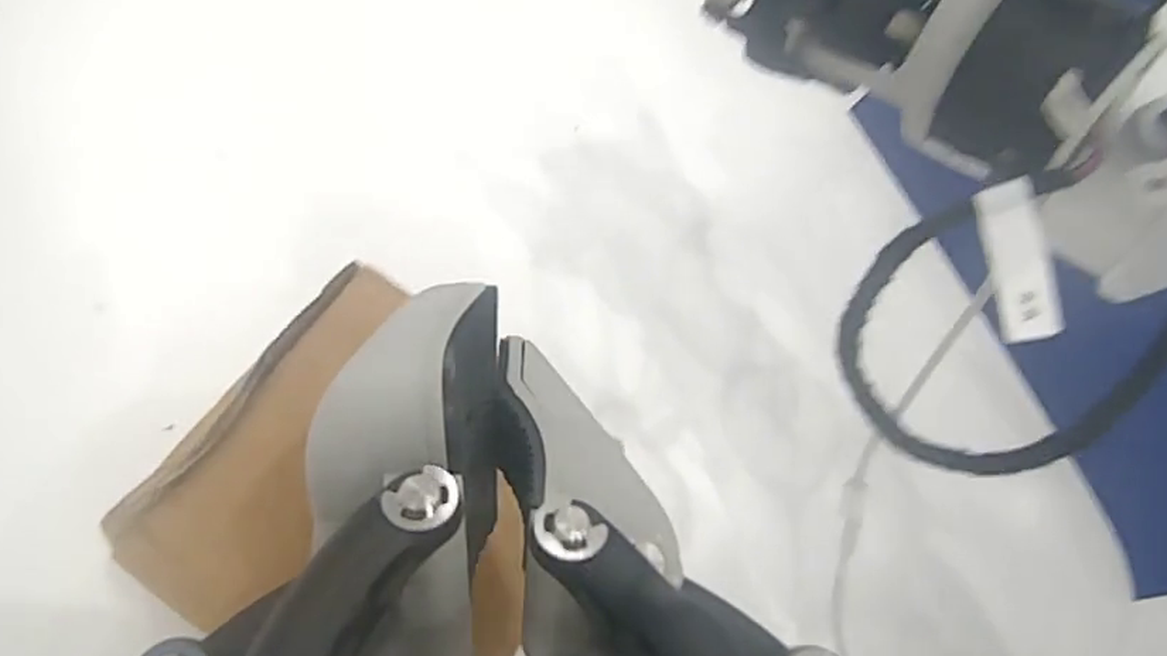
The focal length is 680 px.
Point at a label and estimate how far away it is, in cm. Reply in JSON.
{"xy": [1029, 311], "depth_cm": 14.4}
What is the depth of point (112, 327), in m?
0.217
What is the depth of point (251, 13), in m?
0.300
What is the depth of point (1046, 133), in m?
0.169
